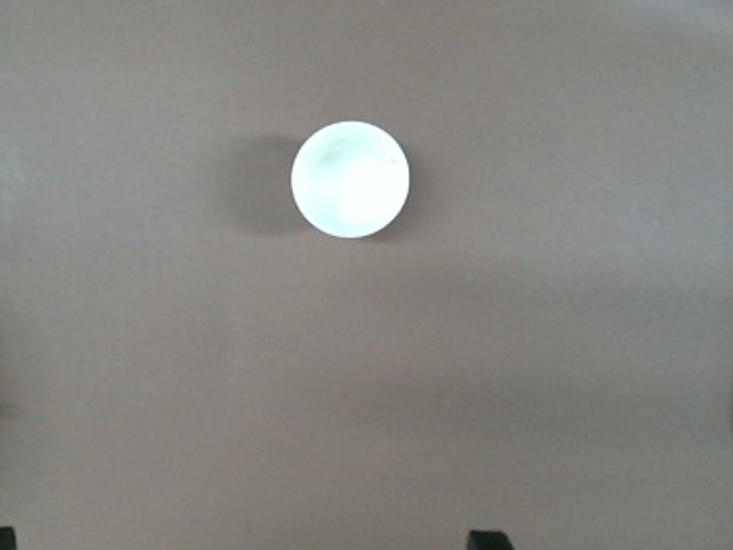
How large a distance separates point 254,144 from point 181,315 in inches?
5.62

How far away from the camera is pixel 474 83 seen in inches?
23.55

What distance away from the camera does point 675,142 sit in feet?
2.04

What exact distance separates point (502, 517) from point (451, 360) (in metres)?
0.13

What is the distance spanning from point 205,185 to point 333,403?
0.644ft

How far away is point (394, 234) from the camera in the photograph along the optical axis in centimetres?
59.7

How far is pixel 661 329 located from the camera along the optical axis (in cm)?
62.9

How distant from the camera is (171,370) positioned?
57.9cm

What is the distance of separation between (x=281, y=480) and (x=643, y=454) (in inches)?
11.45

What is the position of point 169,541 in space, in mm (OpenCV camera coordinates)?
(-155, 211, 586)

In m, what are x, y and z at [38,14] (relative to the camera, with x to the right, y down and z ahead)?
(-0.247, -0.196, 0.551)

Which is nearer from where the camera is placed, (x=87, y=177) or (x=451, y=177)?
(x=87, y=177)

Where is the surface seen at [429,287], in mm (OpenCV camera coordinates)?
(48, 10, 602)

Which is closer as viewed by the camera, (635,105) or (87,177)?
(87,177)

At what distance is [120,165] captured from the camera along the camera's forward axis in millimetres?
566

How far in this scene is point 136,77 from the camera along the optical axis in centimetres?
56.4

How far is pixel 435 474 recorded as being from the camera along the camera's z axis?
61.1 cm

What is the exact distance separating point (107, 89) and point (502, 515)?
45.5 centimetres

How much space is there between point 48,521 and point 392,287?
0.33 metres

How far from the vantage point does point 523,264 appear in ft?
2.00
